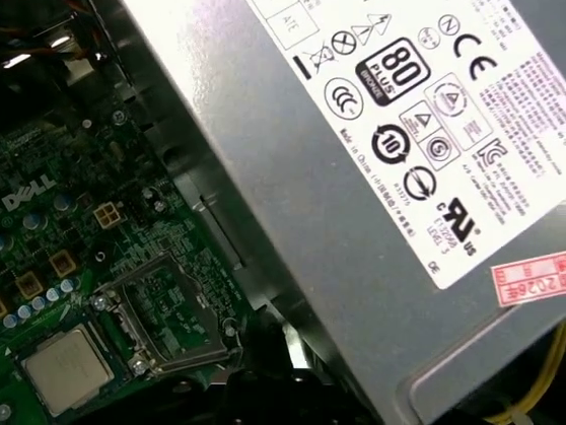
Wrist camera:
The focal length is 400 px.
Shove the cpu near (70, 369) toward the grey power supply near (373, 141): does it go right or left in this picture? -> right
Would taping a card over the left half of the image leave the grey power supply near (373, 141) mostly uncovered? -> yes
Is it correct to say that the cpu near (70, 369) sits farther from the camera than the grey power supply near (373, 141)? -> yes
